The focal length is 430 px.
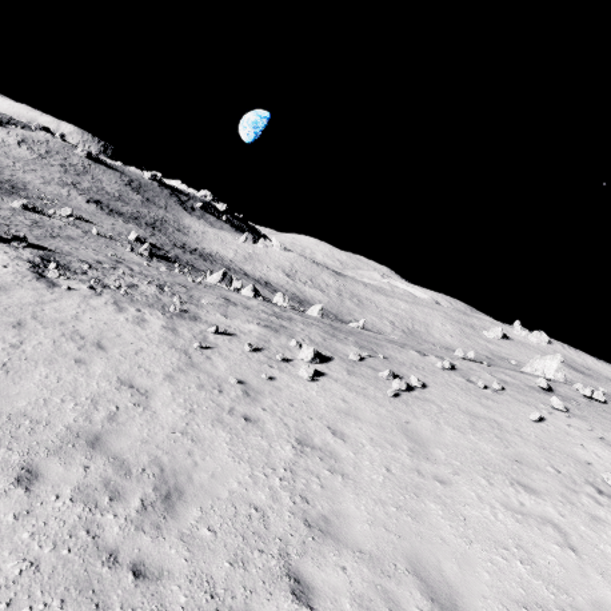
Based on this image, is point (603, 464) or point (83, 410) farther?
point (603, 464)

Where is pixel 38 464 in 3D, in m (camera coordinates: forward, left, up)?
(6.62, 4.03, -2.38)

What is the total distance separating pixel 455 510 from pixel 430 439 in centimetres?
246

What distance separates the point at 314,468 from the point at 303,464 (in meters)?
0.21

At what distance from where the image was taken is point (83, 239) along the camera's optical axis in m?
33.7

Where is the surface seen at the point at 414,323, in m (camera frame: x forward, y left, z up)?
(75.13, -18.88, -2.91)

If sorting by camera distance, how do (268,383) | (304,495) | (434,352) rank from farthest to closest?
(434,352), (268,383), (304,495)

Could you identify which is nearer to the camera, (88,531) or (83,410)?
(88,531)

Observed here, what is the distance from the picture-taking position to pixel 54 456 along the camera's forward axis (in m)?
6.87

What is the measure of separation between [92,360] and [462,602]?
862cm

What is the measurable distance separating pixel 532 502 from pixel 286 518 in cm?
533

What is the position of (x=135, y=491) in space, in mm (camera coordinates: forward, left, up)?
(6685, 2572, -2781)

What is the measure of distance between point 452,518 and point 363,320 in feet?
117

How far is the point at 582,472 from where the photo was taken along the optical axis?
420 inches

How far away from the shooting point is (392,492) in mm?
8364

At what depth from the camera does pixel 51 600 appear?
488cm

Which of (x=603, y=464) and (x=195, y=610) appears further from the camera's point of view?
(x=603, y=464)

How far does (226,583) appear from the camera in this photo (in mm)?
5685

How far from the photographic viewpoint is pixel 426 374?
15394mm

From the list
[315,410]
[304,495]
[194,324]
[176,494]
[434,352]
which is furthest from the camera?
[434,352]

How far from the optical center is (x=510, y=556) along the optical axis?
7533mm

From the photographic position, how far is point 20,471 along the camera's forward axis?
640 cm

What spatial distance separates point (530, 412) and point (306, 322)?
10.2m
